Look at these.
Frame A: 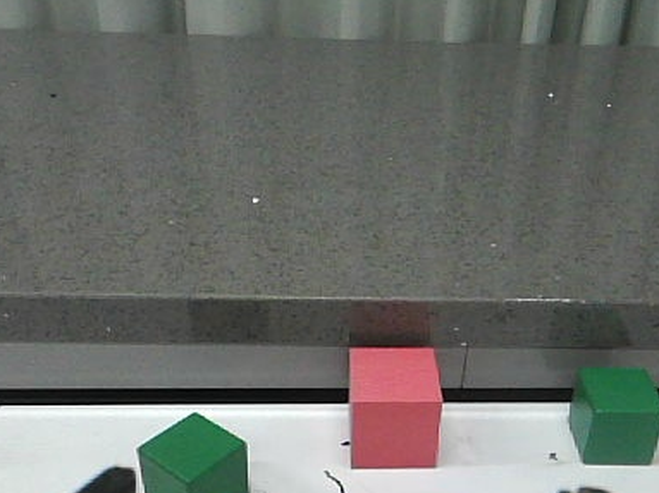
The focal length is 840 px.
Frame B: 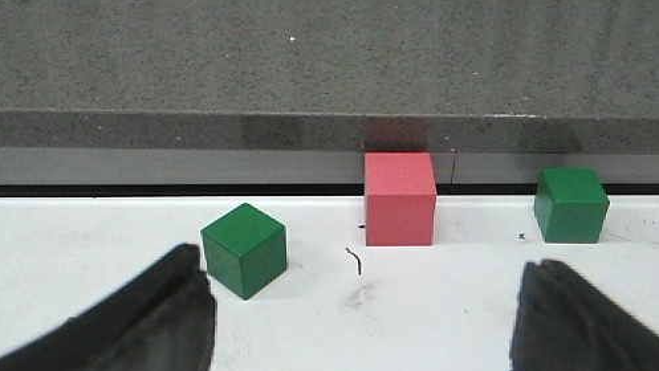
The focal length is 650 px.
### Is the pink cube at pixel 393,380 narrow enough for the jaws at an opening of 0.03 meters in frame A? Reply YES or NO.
NO

